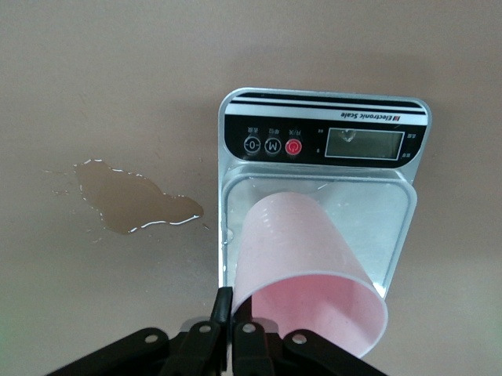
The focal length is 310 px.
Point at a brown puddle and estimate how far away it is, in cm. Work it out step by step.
Location: (132, 201)
Edges: (79, 185), (182, 223)
Apparent span = sqrt((182 - 79)^2 + (223 - 185)^2) = 110 px
Real span: about 8.9 cm
Depth = focal length * real span / apparent span = 310 * 8.9 / 110 = 25.1 cm
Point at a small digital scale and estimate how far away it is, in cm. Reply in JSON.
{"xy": [325, 138], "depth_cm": 21.6}
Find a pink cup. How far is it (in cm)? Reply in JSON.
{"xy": [306, 267], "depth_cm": 11.8}
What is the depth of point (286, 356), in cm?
10.7
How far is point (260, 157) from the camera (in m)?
0.220
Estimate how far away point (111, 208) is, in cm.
25.9
